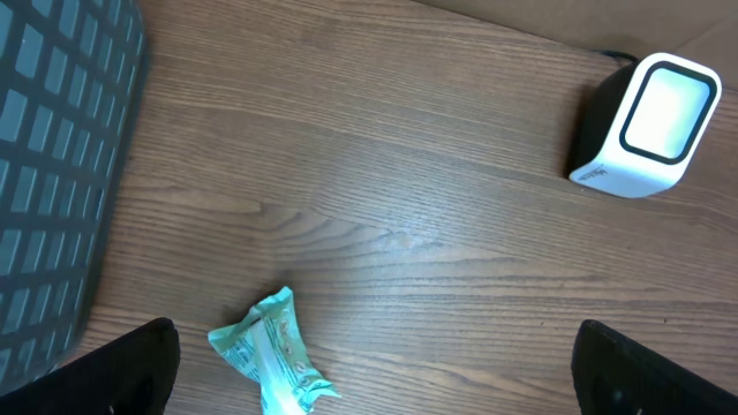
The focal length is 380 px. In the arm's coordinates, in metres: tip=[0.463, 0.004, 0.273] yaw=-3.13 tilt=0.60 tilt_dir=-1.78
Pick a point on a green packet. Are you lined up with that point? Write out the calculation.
Green packet: pixel (260, 345)
Spot straight below the gripper: (327, 278)
Offset right in the picture ≈ -0.057 m
Offset up in the picture ≈ -0.052 m
Picture right, in the arm's axes = (cos(yaw), sin(yaw)) = (cos(-3.13), sin(-3.13)) = (-1.000, -0.012)
Picture up, in the arm's axes = (-sin(yaw), cos(yaw)) = (0.012, -1.000)
Move = offset right × picture right + offset up × picture up = -0.057 × (-1.000, -0.012) + (-0.052) × (0.012, -1.000) = (0.056, 0.053) m
New position = tip + move = (0.463, 0.004) + (0.056, 0.053) = (0.519, 0.057) m
Distance to move = √(0.056² + 0.053²) = 0.077 m
Lined up (within 0.02 m)? 0.077 ≥ 0.02, so no
